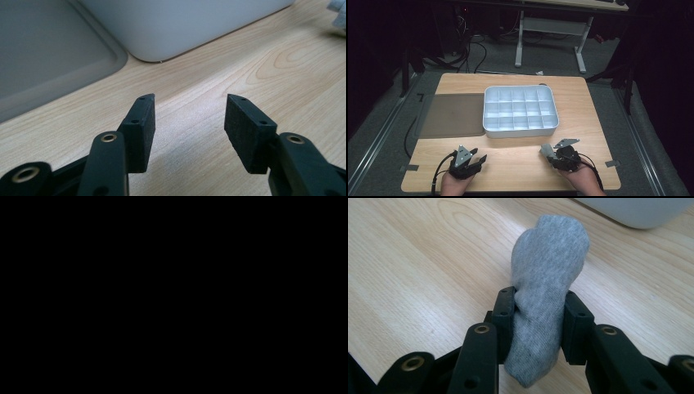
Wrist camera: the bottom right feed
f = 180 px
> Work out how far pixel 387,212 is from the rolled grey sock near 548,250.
Roughly 0.172 metres in a straight line.
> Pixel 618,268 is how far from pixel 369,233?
Roughly 0.221 metres in a straight line.
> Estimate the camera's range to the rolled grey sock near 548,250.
Its depth is about 0.083 metres.
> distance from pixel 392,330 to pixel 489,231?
Just about 0.112 metres.
